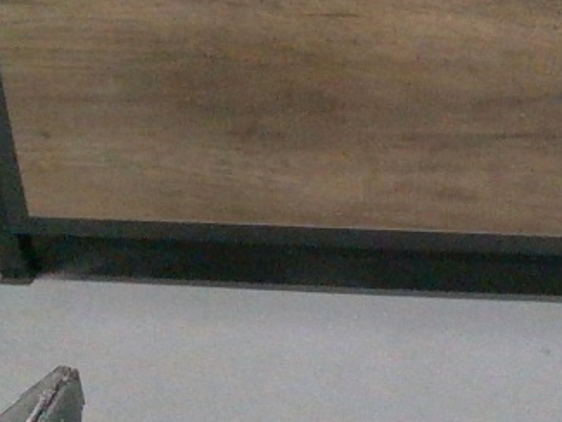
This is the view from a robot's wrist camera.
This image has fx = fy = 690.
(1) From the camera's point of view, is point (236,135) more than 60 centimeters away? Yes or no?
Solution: yes
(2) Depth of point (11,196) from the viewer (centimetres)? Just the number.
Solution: 94.4
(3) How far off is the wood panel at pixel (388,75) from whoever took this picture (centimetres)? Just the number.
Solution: 79.6
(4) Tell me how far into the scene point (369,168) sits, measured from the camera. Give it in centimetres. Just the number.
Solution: 85.5
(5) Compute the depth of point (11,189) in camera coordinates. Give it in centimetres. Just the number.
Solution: 93.7
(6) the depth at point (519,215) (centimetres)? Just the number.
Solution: 87.0
